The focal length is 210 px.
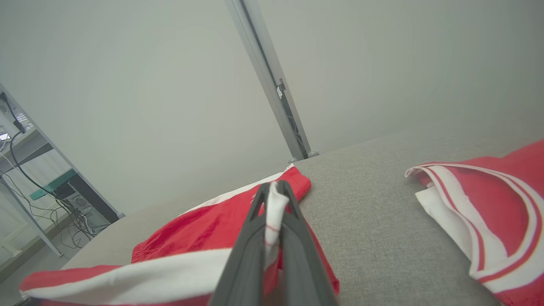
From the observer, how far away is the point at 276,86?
2.155 ft

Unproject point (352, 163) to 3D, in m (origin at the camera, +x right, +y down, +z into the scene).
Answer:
(0.135, -0.010, 0.355)

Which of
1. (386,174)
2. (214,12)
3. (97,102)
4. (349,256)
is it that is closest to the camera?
(349,256)

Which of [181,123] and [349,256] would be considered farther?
[181,123]

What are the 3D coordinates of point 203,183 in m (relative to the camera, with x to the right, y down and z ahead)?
(-0.279, 0.056, 0.854)

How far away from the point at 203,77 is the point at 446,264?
0.721 m

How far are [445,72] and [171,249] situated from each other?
2.468ft

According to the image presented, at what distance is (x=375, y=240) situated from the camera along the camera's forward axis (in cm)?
22.1

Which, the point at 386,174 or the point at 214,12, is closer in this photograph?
the point at 386,174

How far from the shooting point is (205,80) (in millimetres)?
670

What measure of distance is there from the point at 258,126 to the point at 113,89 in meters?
0.519

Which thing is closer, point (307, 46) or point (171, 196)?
point (307, 46)

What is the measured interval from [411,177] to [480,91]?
518mm

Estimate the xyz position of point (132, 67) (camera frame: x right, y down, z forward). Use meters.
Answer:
(-0.455, -0.335, 0.673)

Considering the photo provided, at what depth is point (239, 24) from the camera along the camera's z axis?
0.588 meters

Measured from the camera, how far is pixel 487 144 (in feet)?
0.851

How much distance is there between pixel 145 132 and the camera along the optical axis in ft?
2.560

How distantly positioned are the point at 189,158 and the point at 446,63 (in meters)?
0.857

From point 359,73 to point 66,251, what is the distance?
79.12 inches

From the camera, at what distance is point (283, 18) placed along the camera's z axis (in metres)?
0.562

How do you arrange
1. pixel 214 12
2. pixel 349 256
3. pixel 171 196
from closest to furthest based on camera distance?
pixel 349 256, pixel 214 12, pixel 171 196

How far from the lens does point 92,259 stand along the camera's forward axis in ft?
1.525

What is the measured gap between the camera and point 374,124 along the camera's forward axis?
64.5 cm
